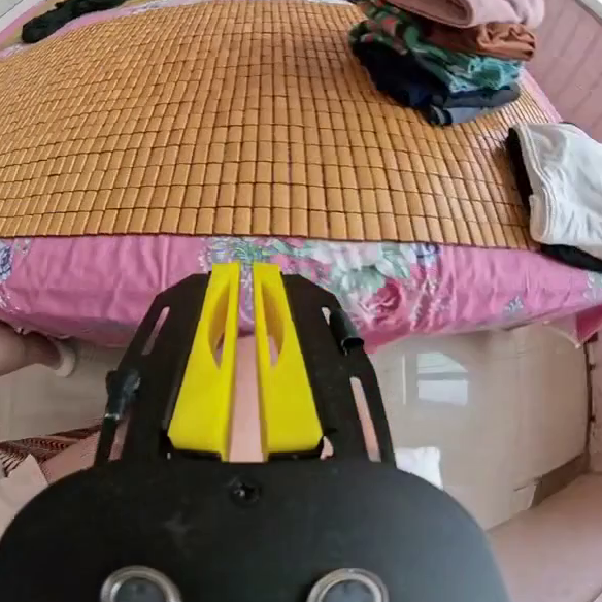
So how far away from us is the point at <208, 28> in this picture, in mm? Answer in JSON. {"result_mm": 529}
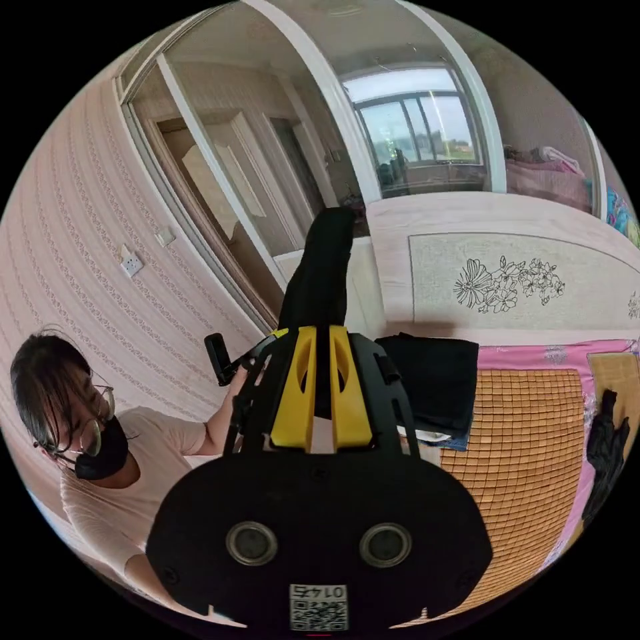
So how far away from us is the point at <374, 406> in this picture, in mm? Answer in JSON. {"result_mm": 68}
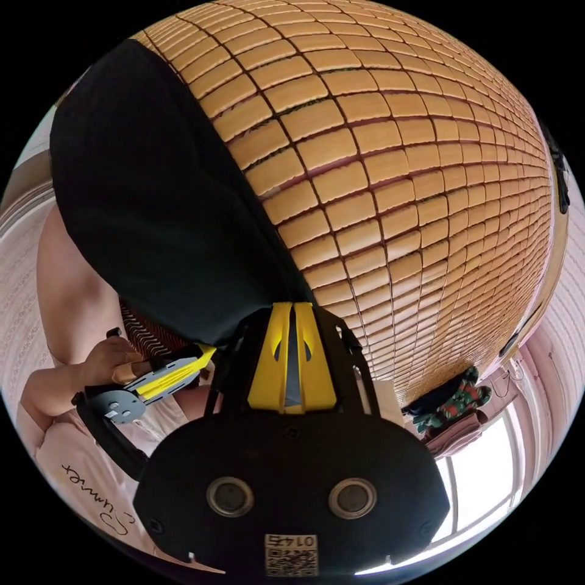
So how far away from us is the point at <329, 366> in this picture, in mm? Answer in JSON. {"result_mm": 72}
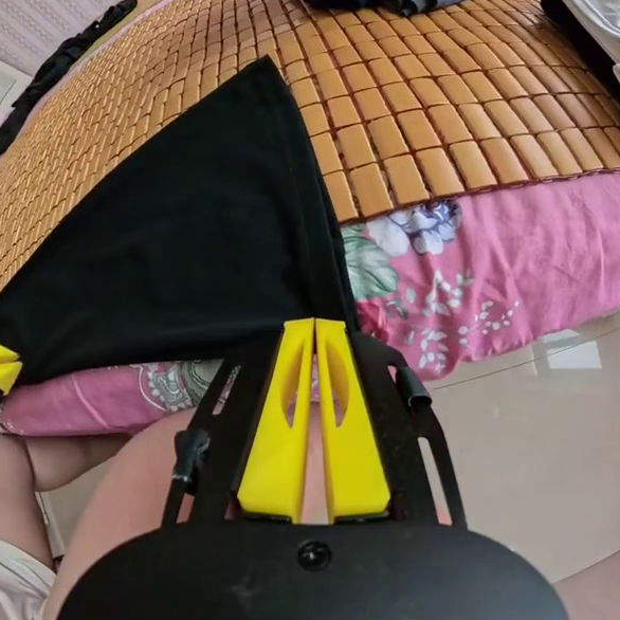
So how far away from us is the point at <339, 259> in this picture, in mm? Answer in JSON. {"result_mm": 198}
